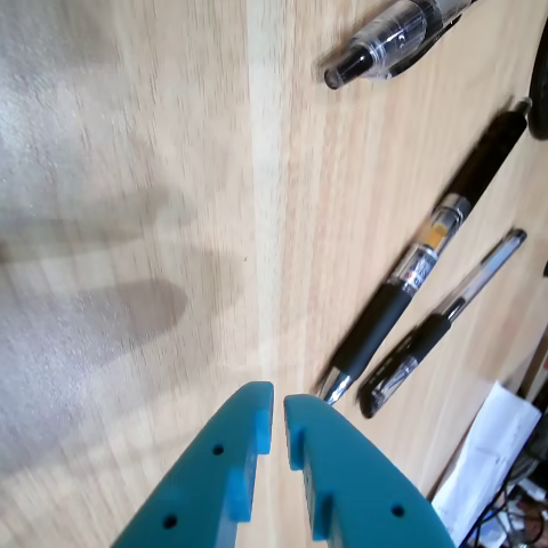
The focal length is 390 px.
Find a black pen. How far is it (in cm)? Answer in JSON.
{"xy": [388, 301], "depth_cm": 20.3}
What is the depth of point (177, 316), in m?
0.139
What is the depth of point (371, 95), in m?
0.150
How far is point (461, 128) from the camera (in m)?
0.195
